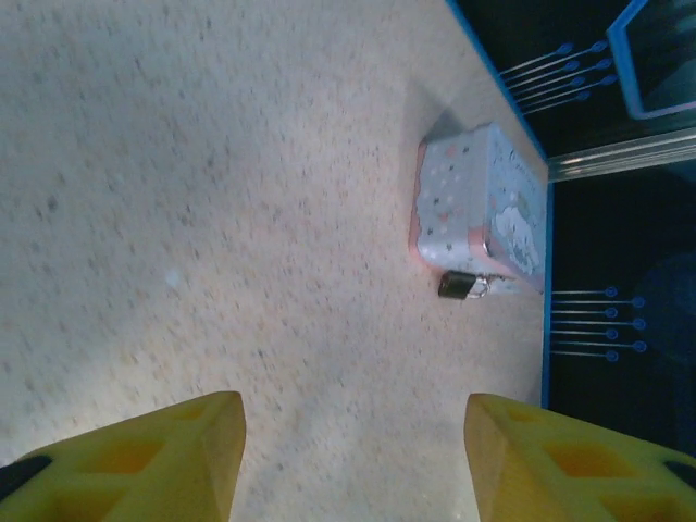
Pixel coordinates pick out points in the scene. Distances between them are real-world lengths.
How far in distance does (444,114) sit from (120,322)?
403 mm

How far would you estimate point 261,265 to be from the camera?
267 millimetres

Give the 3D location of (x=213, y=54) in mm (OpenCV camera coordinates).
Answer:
(-80, -122, 250)

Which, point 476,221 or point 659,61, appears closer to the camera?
point 476,221

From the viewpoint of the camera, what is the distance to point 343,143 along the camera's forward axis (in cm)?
33.7

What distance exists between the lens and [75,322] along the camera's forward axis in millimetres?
186

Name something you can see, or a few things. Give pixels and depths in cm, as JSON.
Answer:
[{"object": "padlock", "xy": [462, 286], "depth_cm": 42.5}]

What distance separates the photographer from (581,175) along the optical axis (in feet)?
2.63

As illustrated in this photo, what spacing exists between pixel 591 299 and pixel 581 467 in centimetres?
78.1

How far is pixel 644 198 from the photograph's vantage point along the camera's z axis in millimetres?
737

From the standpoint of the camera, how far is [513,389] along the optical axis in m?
0.58

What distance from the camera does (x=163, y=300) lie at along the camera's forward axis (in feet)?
0.71

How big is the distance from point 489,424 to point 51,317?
18.4 centimetres

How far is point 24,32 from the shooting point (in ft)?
0.59

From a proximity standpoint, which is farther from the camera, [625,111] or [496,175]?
[625,111]

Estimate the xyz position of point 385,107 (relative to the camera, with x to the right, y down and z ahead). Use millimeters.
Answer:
(34, -140, 387)

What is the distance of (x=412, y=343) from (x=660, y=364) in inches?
19.74

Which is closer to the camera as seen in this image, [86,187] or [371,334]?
[86,187]
